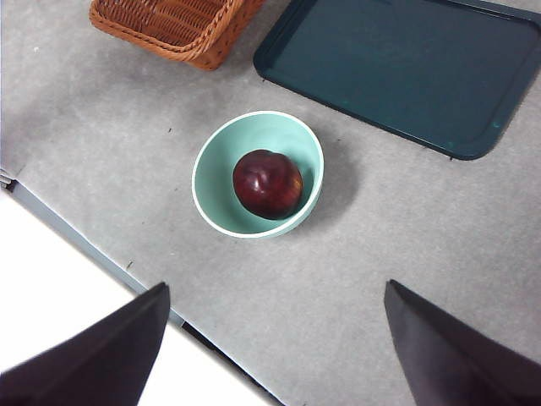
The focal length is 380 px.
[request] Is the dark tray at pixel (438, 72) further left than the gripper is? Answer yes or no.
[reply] no
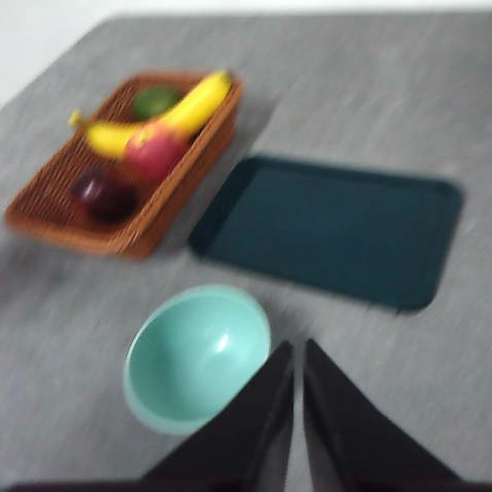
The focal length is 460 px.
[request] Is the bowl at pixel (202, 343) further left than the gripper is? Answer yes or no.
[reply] yes
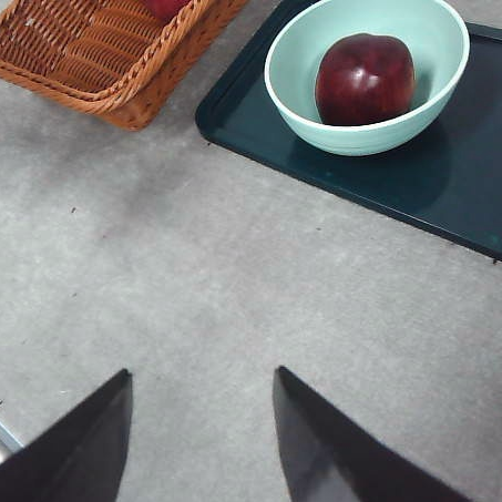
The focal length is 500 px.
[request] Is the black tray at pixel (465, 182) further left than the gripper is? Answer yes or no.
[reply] no
